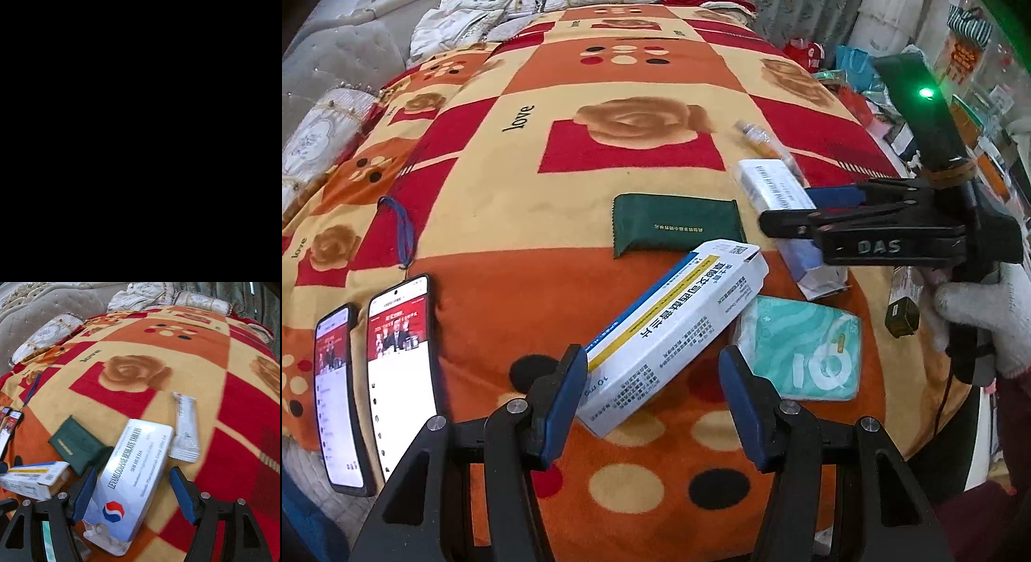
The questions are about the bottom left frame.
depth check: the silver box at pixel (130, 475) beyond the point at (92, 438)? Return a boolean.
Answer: False
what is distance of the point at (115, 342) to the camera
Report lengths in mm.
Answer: 298 millimeters.
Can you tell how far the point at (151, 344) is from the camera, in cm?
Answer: 26.1 centimeters.
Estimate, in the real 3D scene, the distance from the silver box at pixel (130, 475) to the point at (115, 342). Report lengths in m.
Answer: 0.325 meters.
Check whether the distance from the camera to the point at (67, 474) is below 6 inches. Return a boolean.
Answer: True
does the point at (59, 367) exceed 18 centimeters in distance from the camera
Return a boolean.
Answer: True
